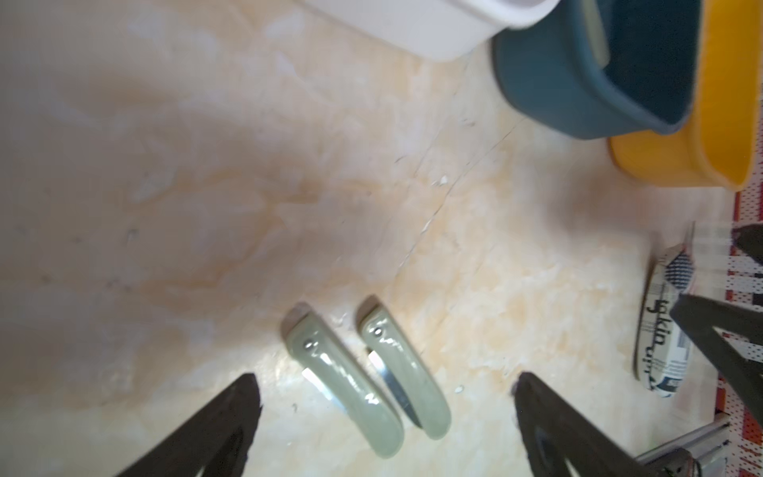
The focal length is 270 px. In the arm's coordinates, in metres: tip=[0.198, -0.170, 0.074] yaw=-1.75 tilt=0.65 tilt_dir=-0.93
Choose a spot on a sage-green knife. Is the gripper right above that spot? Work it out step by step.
Sage-green knife: pixel (335, 373)
Going straight down, the gripper lands at: (334, 330)
Offset right in the image: about -0.001 m
Offset up in the image: about -0.021 m
Image right, in the arm's axes = (cos(yaw), sin(yaw)) = (cos(-1.75), sin(-1.75)) = (-0.178, -0.984)
Image up, in the arm's axes = (-sin(yaw), cos(yaw)) = (0.984, -0.178)
Move = offset right * image right + offset up * image up = -0.001 * (-0.178, -0.984) + (-0.021) * (0.984, -0.178) = (-0.020, 0.005) m
Target = tip + move = (0.198, -0.170) + (-0.020, 0.005) = (0.178, -0.165) m
Distance to move = sqrt((-0.020)^2 + 0.005^2) = 0.021 m
Lined up (within 0.02 m)? 0.021 >= 0.02, so no
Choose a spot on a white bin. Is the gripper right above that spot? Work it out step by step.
White bin: pixel (438, 28)
Going straight down, the gripper lands at: (334, 330)
Offset right in the image: about 0.042 m
Offset up in the image: about 0.146 m
Image right, in the arm's axes = (cos(yaw), sin(yaw)) = (cos(-1.75), sin(-1.75)) = (-0.178, -0.984)
Image up, in the arm's axes = (-sin(yaw), cos(yaw)) = (0.984, -0.178)
Move = offset right * image right + offset up * image up = 0.042 * (-0.178, -0.984) + 0.146 * (0.984, -0.178) = (0.136, -0.067) m
Target = tip + move = (0.198, -0.170) + (0.136, -0.067) = (0.334, -0.237) m
Distance to move = sqrt(0.136^2 + (-0.067)^2) = 0.152 m
Lined up (within 0.02 m)? 0.152 >= 0.02, so no
